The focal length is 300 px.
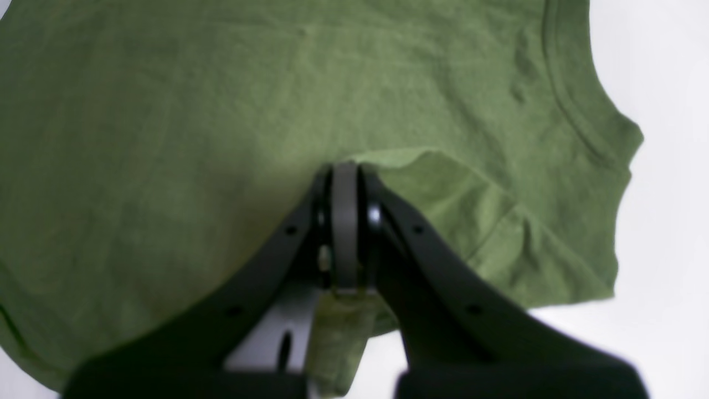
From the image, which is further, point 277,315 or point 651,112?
point 651,112

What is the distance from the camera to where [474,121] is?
197 mm

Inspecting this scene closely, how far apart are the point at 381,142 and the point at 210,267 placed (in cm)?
14.4

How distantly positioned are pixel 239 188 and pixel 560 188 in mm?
207

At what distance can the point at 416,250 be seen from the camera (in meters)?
0.074

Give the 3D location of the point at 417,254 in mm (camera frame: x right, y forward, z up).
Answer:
(15, 73, -13)

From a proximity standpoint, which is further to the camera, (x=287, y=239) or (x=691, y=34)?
(x=691, y=34)

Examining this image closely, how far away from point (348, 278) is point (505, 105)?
6.58 inches

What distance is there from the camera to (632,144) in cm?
18.2

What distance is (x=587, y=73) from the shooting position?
0.648 ft

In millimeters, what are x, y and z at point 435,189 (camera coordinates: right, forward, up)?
(43, 164, 6)

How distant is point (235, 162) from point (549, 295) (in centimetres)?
21.4

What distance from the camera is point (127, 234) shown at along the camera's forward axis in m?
0.203

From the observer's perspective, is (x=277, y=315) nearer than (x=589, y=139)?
Yes

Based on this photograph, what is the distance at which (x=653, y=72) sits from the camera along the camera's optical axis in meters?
0.197

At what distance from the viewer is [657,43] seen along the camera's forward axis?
20.1cm

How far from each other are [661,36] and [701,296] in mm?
170

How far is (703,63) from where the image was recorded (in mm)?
194

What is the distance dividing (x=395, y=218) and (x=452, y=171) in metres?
0.091

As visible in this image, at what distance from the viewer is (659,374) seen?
0.514 feet

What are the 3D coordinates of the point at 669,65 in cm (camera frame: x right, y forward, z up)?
(20.8, 19.7, 8.9)
